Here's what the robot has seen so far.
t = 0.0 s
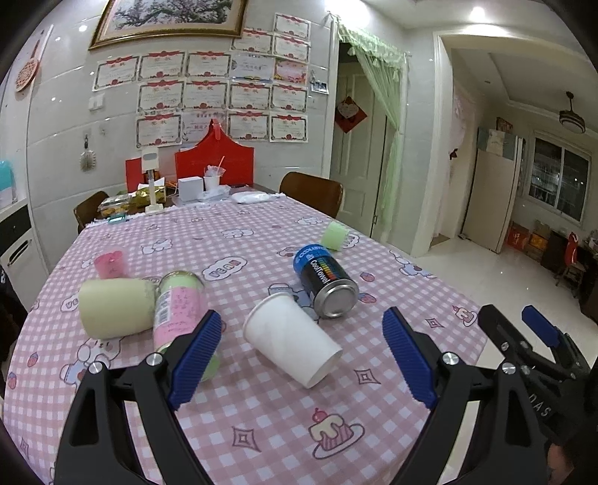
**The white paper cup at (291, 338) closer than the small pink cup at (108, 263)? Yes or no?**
Yes.

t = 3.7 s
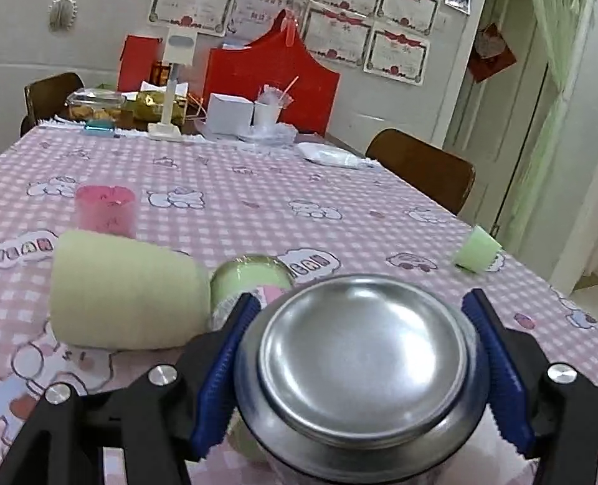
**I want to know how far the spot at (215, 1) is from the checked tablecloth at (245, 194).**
Just about 89.0 centimetres.

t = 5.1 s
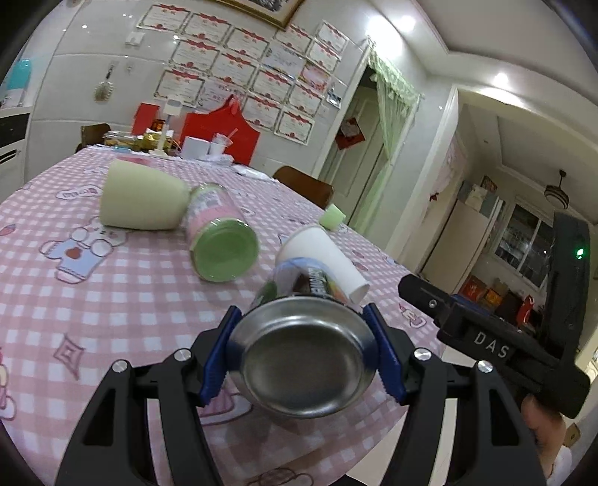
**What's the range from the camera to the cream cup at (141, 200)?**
It's roughly 20.0 centimetres from the lens.

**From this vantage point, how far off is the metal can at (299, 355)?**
Around 8.2 centimetres.

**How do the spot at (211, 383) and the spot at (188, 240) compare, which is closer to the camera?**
It's the spot at (211, 383).

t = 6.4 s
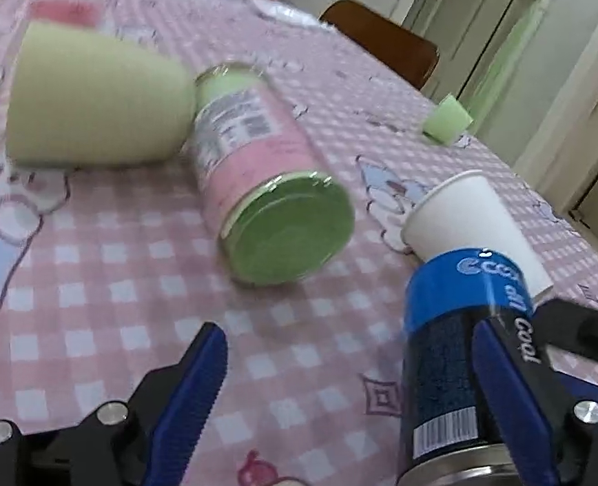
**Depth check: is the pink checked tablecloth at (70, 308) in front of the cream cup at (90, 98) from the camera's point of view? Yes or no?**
Yes.

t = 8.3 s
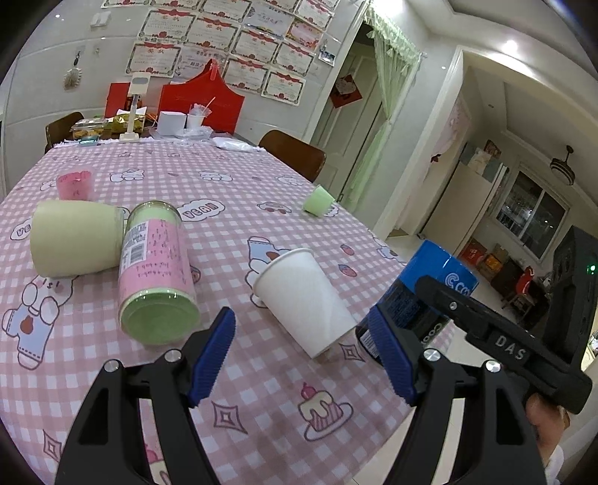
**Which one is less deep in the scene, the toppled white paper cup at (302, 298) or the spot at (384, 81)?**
Closer: the toppled white paper cup at (302, 298)

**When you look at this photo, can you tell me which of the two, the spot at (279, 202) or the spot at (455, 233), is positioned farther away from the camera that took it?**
It's the spot at (455, 233).

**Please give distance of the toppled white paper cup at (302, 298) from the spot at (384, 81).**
Roughly 207.4 centimetres in a straight line.

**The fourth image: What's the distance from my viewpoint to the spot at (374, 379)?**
Its depth is about 18.9 centimetres.

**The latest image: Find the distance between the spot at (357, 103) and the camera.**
Roughly 193.8 centimetres.

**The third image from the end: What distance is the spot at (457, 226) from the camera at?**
The camera is 287.9 centimetres from the spot at (457, 226).

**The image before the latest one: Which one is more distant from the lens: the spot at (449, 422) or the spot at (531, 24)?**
The more distant is the spot at (531, 24).

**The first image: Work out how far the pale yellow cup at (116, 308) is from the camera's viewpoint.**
Maybe 19.9 centimetres.

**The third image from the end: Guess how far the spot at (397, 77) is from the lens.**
I'd say 155.0 centimetres.

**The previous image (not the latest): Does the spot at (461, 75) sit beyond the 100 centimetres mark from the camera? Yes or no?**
Yes.

